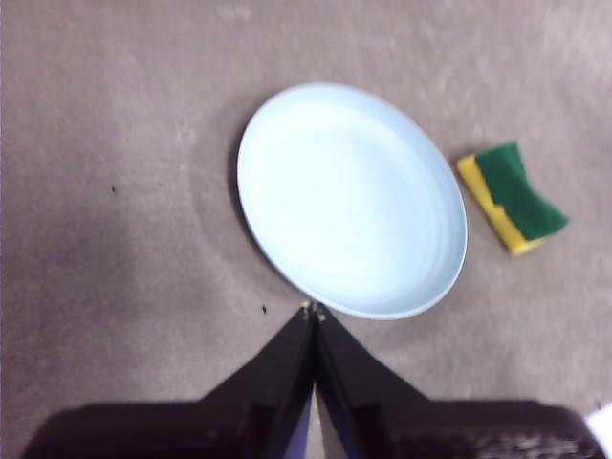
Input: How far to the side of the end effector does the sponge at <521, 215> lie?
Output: Best guess: 0.199 m to the right.
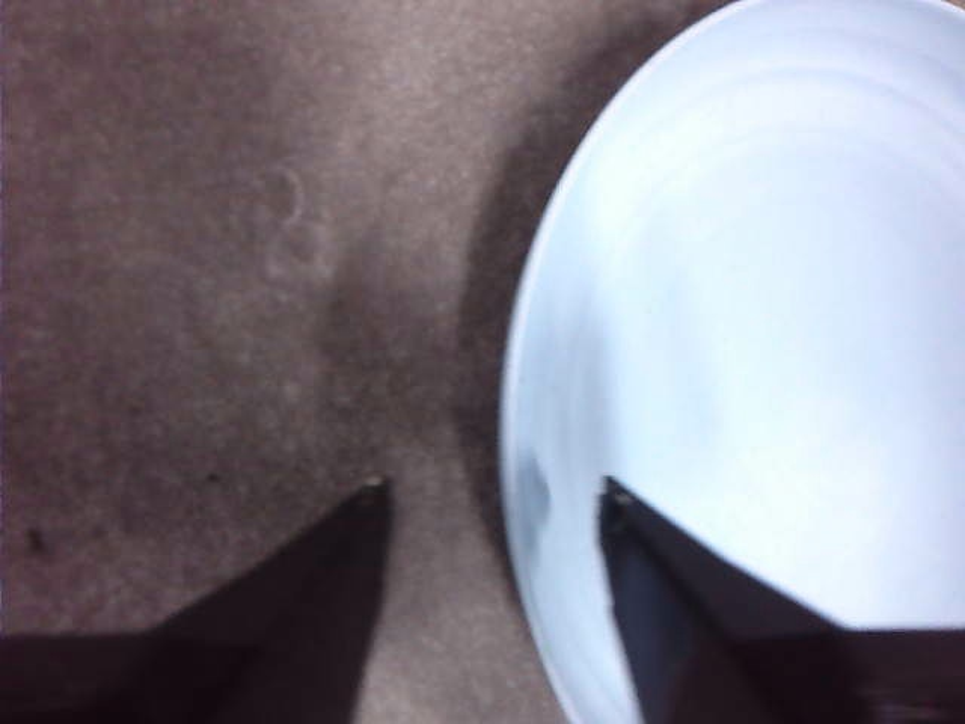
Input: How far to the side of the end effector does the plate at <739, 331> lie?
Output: Best guess: 0.059 m to the right.
